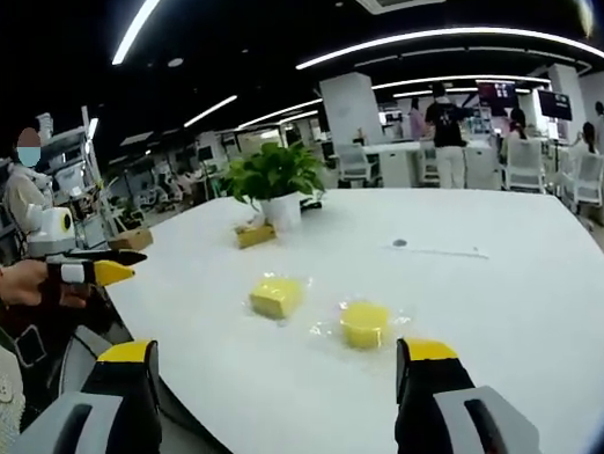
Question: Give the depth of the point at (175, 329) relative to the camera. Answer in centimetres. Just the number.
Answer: 45.0

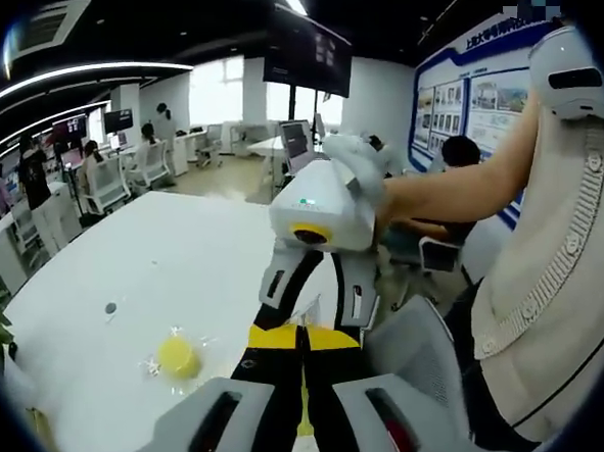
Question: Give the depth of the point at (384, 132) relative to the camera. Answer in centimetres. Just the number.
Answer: 405.8

